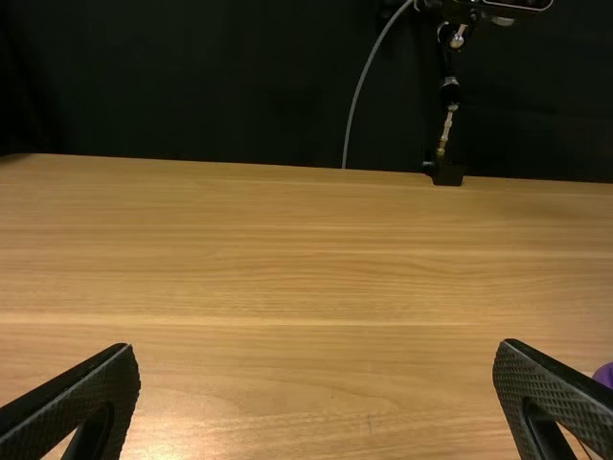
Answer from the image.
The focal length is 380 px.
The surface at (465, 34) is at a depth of 48 cm.
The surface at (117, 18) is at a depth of 56 cm.
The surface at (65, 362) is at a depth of 26 cm.
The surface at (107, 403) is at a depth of 7 cm.
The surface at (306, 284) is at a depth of 35 cm.
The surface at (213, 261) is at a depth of 37 cm.
